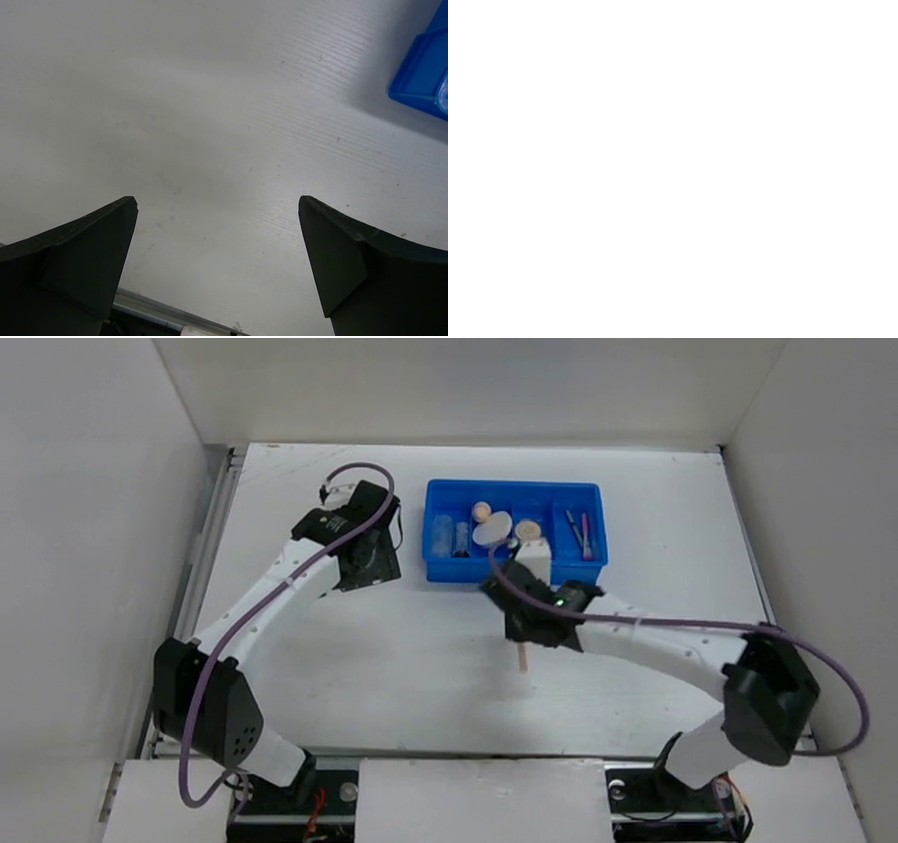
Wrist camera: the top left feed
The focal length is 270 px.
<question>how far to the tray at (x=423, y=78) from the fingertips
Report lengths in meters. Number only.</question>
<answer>0.187</answer>
